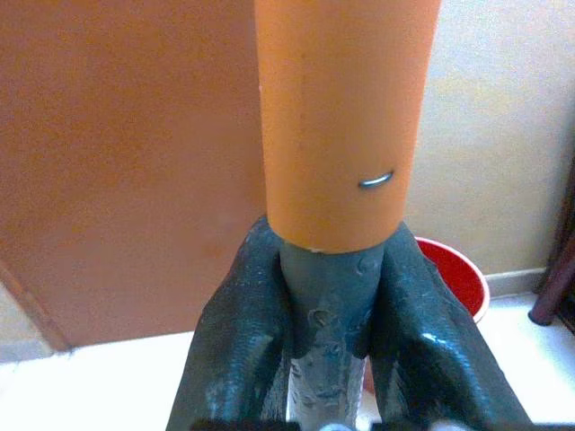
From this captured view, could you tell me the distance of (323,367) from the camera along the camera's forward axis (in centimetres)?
7.8

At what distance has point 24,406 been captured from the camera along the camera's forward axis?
87.0 centimetres

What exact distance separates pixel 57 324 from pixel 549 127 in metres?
1.24

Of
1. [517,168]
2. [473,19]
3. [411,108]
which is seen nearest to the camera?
[411,108]

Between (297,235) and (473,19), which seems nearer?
(297,235)

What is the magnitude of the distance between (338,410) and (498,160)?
0.86 m

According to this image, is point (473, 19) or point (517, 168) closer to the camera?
point (473, 19)

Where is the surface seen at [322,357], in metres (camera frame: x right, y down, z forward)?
(0.007, 0.029, 0.076)

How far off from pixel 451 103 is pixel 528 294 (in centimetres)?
62.5

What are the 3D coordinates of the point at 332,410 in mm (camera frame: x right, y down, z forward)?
(10, 47, 88)

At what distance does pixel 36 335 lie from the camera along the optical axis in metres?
0.95

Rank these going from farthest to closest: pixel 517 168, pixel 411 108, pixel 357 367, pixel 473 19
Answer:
pixel 517 168
pixel 473 19
pixel 357 367
pixel 411 108

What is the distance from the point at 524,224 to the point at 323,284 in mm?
1035

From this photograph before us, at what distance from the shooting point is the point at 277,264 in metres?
0.07

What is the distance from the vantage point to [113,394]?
2.860 feet

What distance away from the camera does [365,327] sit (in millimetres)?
74

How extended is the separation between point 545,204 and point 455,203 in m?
0.23

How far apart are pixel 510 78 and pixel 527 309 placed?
2.012 feet

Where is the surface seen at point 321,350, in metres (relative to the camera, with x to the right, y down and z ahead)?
(0.006, 0.027, 0.075)

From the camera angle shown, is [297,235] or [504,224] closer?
[297,235]

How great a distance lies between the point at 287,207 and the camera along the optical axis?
58 mm

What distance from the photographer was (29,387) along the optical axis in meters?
0.91

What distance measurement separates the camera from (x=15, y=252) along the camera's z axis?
80.4 cm
